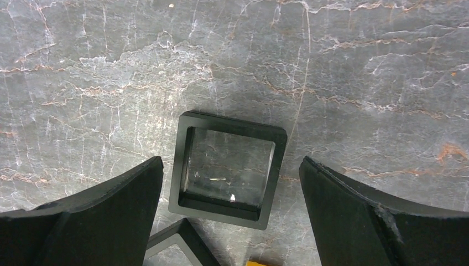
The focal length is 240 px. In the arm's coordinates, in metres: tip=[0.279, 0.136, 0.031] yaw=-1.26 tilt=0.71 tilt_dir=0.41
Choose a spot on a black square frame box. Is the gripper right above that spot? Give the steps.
Black square frame box: pixel (229, 169)
Spot straight below the gripper: (234, 151)
Error right in the image ≈ -0.003 m
Error up in the image ≈ -0.014 m
Image right, in the arm's axes = (cos(yaw), sin(yaw)) = (cos(-1.26), sin(-1.26)) = (0.306, -0.952)
Image up, in the arm's axes = (-sin(yaw), cos(yaw)) = (0.952, 0.306)
Move = error right · image right + error up · image up = -0.003 · (0.306, -0.952) + (-0.014) · (0.952, 0.306) = (-0.014, -0.001) m
New position = tip + move = (0.279, 0.136) + (-0.014, -0.001) = (0.265, 0.135) m
Length of the move = √((-0.014)² + (-0.001)²) = 0.014 m
Lined up (within 0.02 m)? 0.014 < 0.02, so yes
